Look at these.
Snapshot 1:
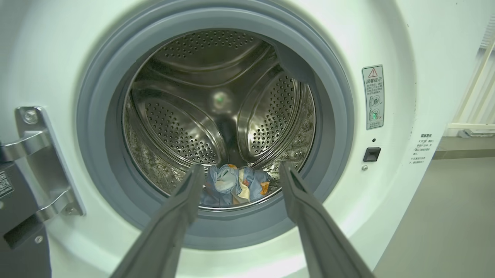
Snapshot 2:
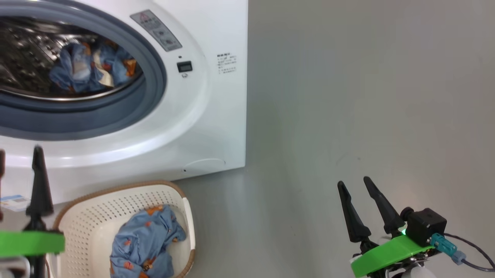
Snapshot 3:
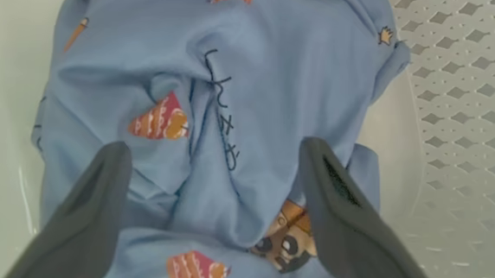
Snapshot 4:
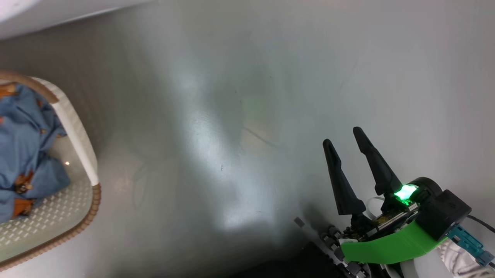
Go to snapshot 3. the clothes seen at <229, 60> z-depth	133 mm.
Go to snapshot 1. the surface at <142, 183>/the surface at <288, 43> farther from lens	The surface at <142, 183>.
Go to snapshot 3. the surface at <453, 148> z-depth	199 mm.
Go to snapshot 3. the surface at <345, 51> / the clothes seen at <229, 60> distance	44 mm.
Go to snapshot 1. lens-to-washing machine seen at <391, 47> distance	194 mm.
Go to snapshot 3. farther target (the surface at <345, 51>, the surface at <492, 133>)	The surface at <492, 133>.
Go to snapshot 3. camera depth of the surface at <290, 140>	142 mm.
